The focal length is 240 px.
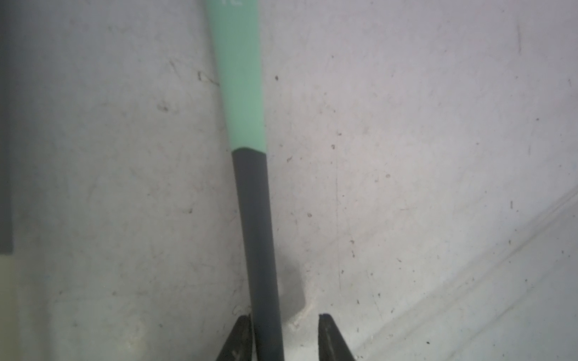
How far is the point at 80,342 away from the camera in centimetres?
7.3

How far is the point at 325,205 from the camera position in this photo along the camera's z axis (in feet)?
0.323

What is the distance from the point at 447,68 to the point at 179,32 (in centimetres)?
11.3

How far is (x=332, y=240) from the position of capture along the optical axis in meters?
0.101

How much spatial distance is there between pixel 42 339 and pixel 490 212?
197 mm

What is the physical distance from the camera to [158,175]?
7.7 cm

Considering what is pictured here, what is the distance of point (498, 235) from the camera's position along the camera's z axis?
13.6 cm

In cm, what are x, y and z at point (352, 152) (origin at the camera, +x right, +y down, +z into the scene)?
(2.6, -1.1, 10.1)

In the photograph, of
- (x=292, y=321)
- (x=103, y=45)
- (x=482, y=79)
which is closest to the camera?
(x=103, y=45)

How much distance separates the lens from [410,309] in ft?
0.392

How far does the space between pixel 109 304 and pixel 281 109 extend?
8.5 cm

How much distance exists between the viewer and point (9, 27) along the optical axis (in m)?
0.062

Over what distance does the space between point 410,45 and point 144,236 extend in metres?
0.125

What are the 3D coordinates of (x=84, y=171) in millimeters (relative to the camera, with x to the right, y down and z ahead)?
(-62, -3, 70)

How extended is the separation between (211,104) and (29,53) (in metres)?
0.048

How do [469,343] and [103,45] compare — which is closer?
[103,45]

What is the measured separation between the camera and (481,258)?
133mm

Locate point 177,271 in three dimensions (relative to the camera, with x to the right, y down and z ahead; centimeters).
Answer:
(-3.9, 3.0, 8.1)

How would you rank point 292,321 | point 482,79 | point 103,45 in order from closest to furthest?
point 103,45 → point 292,321 → point 482,79

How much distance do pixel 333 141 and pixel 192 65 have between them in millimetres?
56

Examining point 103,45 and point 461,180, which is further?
point 461,180

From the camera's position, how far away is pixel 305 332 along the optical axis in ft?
0.330

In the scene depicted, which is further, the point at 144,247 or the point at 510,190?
the point at 510,190
